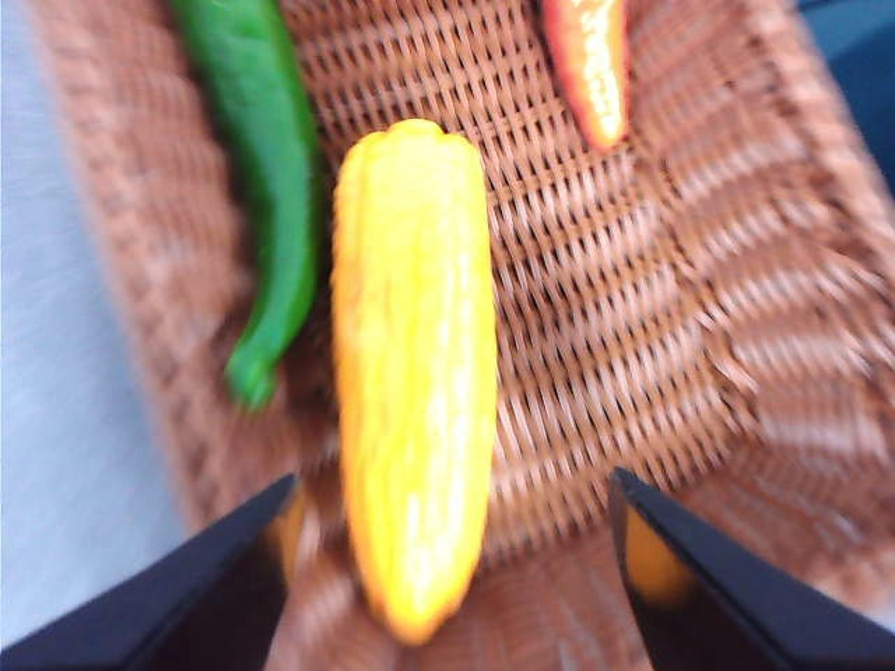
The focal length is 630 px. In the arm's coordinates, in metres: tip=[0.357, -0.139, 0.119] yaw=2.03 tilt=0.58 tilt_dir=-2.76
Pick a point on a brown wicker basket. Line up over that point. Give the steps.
Brown wicker basket: at (657, 308)
Going straight down, the gripper lands at: (454, 485)
Error right in the image ≈ 0.072 m
Error up in the image ≈ 0.058 m
Image right, in the arm's axes = (cos(yaw), sin(yaw)) = (cos(2.03), sin(2.03)) = (-0.443, 0.896)
Image up, in the arm's axes = (-sin(yaw), cos(yaw)) = (-0.896, -0.443)
Move = error right * image right + error up * image up = 0.072 * (-0.443, 0.896) + 0.058 * (-0.896, -0.443) = (-0.084, 0.039) m
New position = tip + move = (0.357, -0.139) + (-0.084, 0.039) = (0.273, -0.100) m
Length of the move = sqrt((-0.084)^2 + 0.039^2) = 0.093 m
Lined up to begin with (within 0.02 m)? 0.093 >= 0.02, so no
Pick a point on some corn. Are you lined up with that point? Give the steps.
Corn: at (414, 362)
Going straight down, the gripper lands at: (454, 485)
Error right in the image ≈ -0.010 m
Error up in the image ≈ 0.031 m
Image right, in the arm's axes = (cos(yaw), sin(yaw)) = (cos(2.03), sin(2.03)) = (-0.443, 0.896)
Image up, in the arm's axes = (-sin(yaw), cos(yaw)) = (-0.896, -0.443)
Move = error right * image right + error up * image up = -0.010 * (-0.443, 0.896) + 0.031 * (-0.896, -0.443) = (-0.023, -0.023) m
New position = tip + move = (0.357, -0.139) + (-0.023, -0.023) = (0.334, -0.162) m
Length of the move = sqrt((-0.023)^2 + (-0.023)^2) = 0.033 m
Lined up (within 0.02 m)? 0.033 >= 0.02, so no
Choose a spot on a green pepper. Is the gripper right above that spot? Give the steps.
Green pepper: at (266, 183)
Going straight down, the gripper lands at: (454, 485)
Error right in the image ≈ -0.057 m
Error up in the image ≈ 0.091 m
Image right, in the arm's axes = (cos(yaw), sin(yaw)) = (cos(2.03), sin(2.03)) = (-0.443, 0.896)
Image up, in the arm's axes = (-sin(yaw), cos(yaw)) = (-0.896, -0.443)
Move = error right * image right + error up * image up = -0.057 * (-0.443, 0.896) + 0.091 * (-0.896, -0.443) = (-0.056, -0.091) m
New position = tip + move = (0.357, -0.139) + (-0.056, -0.091) = (0.301, -0.230) m
Length of the move = sqrt((-0.056)^2 + (-0.091)^2) = 0.107 m
Lined up (within 0.02 m)? 0.107 >= 0.02, so no
